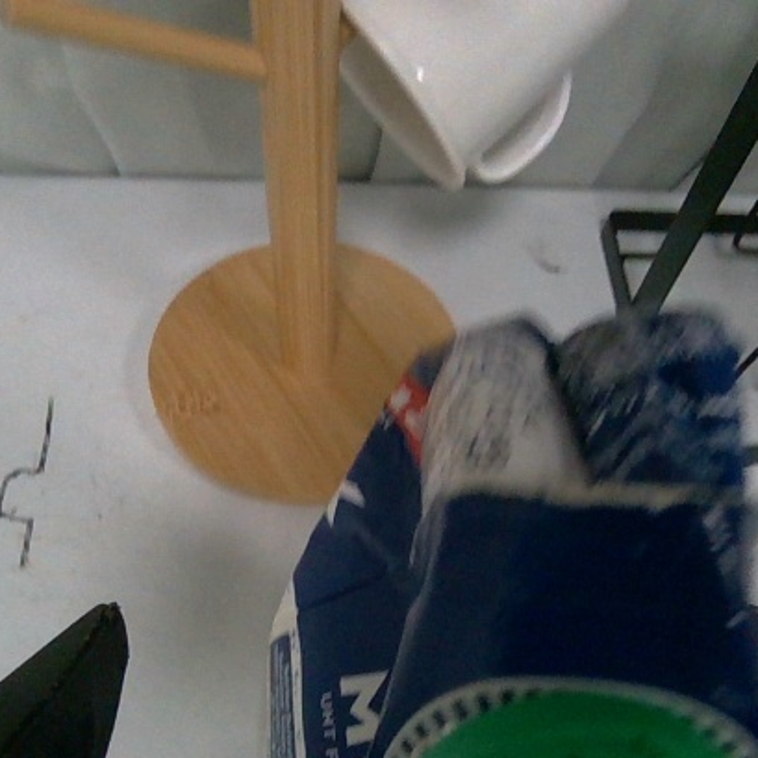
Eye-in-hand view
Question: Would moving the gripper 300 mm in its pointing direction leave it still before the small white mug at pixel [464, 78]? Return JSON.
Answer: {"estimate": false}

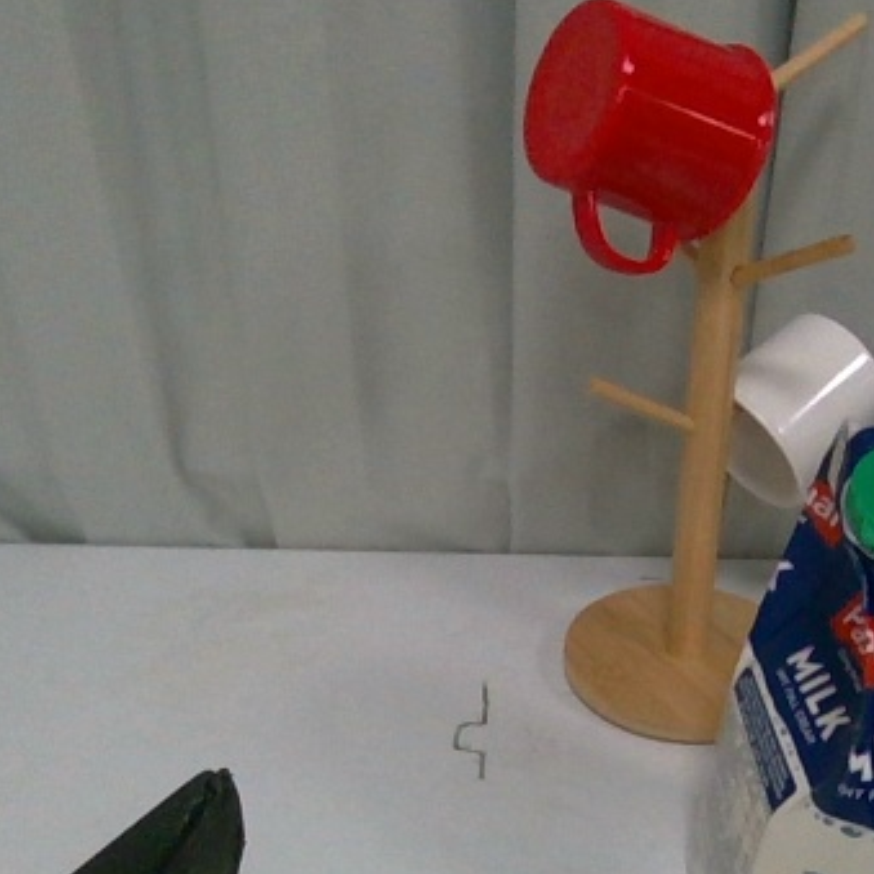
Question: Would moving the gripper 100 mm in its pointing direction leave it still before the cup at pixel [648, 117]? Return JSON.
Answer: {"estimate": true}

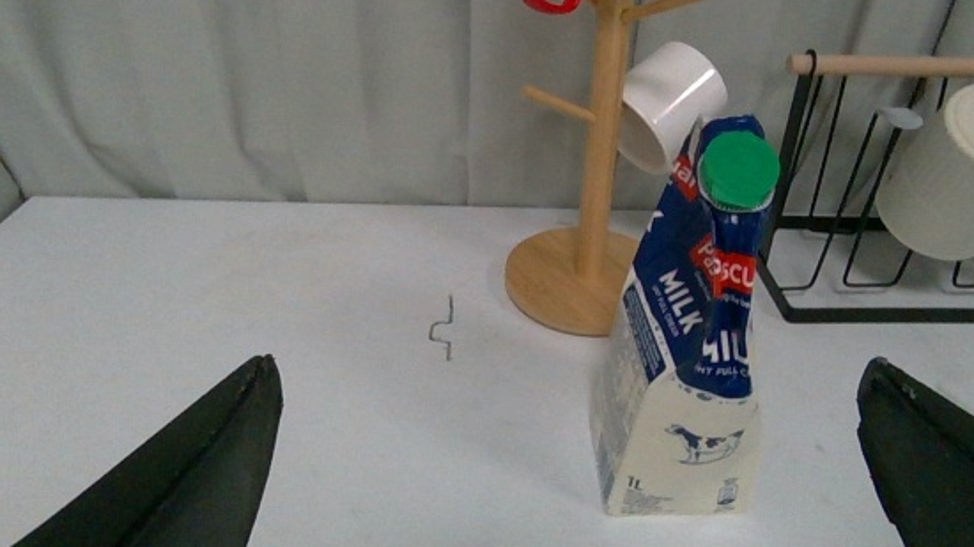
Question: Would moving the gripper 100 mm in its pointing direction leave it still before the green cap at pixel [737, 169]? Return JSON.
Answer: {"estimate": true}

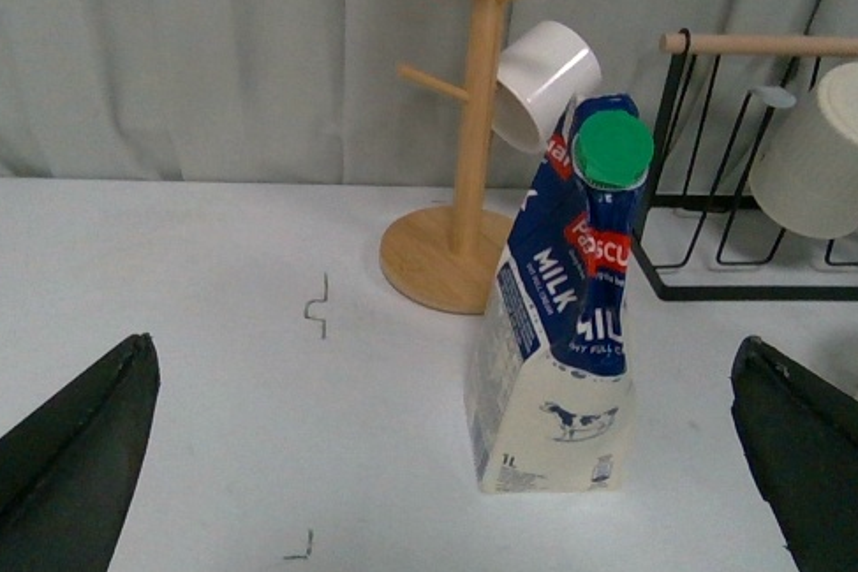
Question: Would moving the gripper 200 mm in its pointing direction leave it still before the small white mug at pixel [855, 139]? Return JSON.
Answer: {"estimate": true}

